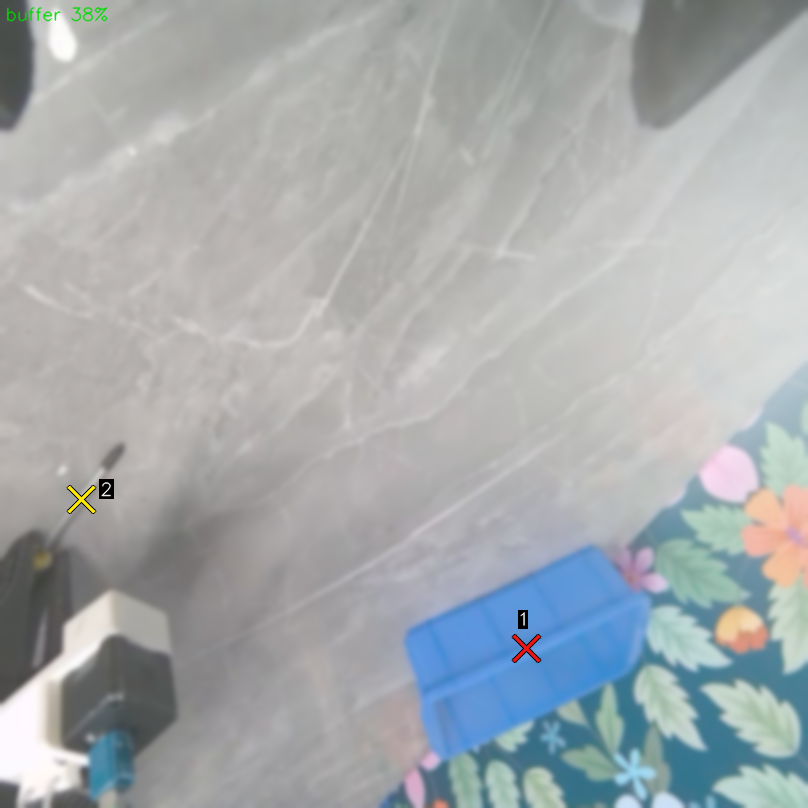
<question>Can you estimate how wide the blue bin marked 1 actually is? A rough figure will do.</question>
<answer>19cm</answer>
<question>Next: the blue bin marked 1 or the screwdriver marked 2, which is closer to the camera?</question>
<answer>The screwdriver</answer>
